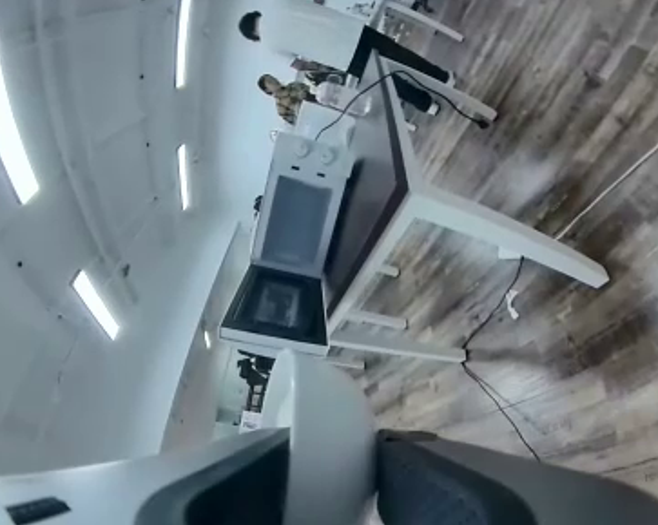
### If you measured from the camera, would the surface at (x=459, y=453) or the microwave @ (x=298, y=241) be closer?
the surface at (x=459, y=453)

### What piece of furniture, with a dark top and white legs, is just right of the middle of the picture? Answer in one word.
Table

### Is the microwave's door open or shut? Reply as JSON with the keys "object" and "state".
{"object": "microwave door", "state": "open"}

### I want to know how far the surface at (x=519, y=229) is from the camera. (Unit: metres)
0.525 m

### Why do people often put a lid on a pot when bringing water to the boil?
A lid traps heat and steam, so the water boils sooner and uses less energy.

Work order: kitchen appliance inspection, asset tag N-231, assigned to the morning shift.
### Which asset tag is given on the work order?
Asset tag N-231.

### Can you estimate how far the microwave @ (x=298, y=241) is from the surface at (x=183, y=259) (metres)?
4.476 m

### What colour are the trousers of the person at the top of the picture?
The person's trousers are black.

